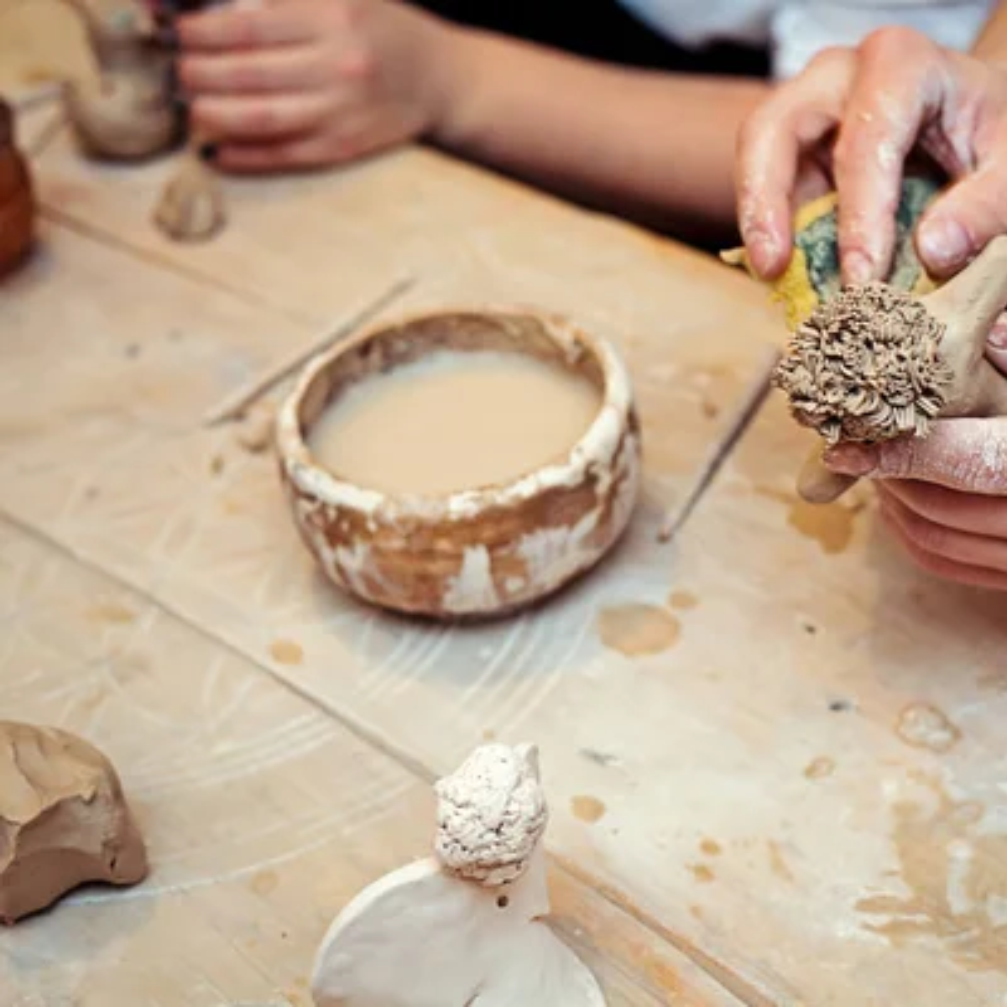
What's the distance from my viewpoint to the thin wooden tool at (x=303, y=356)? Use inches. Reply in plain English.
The thin wooden tool at (x=303, y=356) has a depth from the camera of 38.5 inches.
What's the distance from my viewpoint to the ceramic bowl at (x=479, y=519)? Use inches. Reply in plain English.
The ceramic bowl at (x=479, y=519) has a depth from the camera of 31.7 inches.
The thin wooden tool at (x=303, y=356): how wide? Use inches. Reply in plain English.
The estimated width of the thin wooden tool at (x=303, y=356) is 0.2 inches.
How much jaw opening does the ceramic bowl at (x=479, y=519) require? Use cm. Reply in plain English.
In reality, the ceramic bowl at (x=479, y=519) is 11.9 centimetres wide.
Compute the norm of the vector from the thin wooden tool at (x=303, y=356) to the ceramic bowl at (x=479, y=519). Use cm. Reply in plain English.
The segment joining the thin wooden tool at (x=303, y=356) and the ceramic bowl at (x=479, y=519) has a length of 20.4 centimetres.
